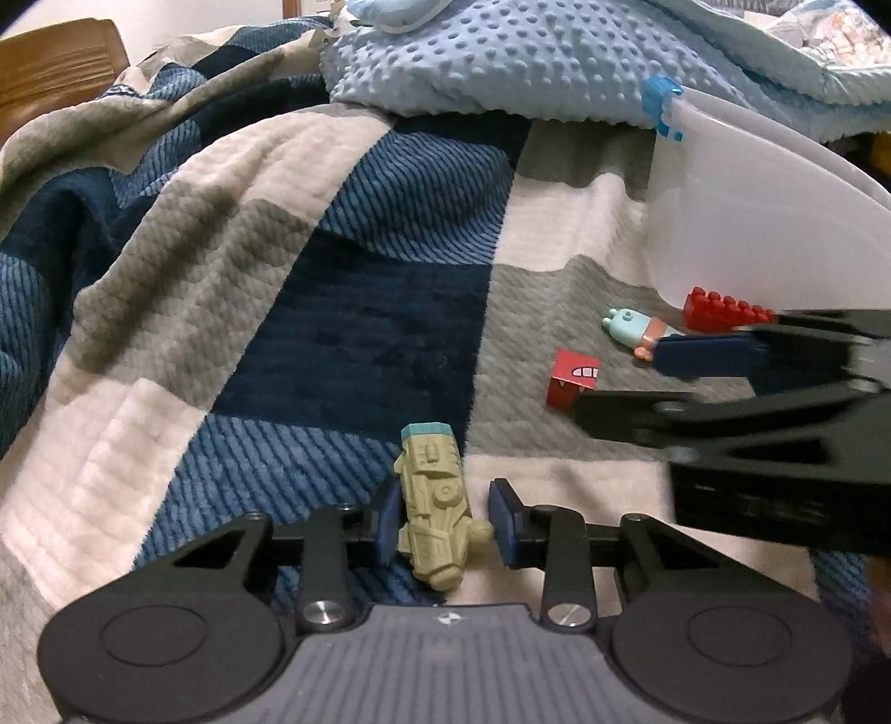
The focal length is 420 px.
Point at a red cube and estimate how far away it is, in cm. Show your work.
Location: (573, 373)
Endpoints: (564, 410), (581, 354)
Apparent size = sqrt((581 - 564)^2 + (410 - 354)^2) = 59 px
Actual size: about 2.8 cm
Depth = focal length * actual size / apparent size = 420 * 2.8 / 59 = 19.9 cm
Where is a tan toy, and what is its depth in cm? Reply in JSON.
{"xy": [437, 534], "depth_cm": 13.2}
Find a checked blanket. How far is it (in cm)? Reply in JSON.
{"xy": [249, 277], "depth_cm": 24.0}
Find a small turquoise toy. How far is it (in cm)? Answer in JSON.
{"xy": [635, 330], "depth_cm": 21.6}
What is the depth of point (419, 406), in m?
0.192
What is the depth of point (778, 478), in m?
0.064
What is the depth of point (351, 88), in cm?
30.6
